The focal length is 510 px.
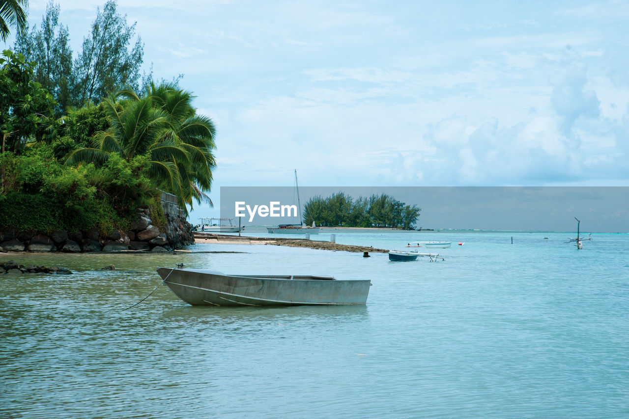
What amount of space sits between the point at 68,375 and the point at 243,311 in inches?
197

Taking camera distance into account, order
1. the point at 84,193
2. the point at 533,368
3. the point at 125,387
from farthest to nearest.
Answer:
1. the point at 84,193
2. the point at 533,368
3. the point at 125,387

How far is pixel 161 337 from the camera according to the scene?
834 cm

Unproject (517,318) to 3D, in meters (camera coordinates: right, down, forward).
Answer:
(4.79, 2.57, 11.98)

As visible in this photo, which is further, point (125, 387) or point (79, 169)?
point (79, 169)

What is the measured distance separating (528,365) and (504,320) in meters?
4.10

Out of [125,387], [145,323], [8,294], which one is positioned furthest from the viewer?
[8,294]

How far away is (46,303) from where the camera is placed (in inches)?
440

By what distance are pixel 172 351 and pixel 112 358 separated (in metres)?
0.87

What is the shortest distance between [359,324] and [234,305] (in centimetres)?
282

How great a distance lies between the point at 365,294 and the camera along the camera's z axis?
12297mm

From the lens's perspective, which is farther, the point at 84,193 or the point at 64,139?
the point at 64,139

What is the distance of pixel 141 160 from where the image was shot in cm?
2642

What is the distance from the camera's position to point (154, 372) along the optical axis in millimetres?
6371

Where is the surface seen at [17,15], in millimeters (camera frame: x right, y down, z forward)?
(-11682, -7636, 19984)

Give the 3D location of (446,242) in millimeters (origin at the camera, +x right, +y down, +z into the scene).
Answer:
(13816, 3473, 53125)

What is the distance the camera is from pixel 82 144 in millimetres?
28234

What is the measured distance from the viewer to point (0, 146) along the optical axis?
87.7 ft

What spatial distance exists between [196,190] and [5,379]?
3282 centimetres

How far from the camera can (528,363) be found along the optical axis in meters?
7.74

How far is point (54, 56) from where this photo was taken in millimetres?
36469

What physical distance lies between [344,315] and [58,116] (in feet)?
106
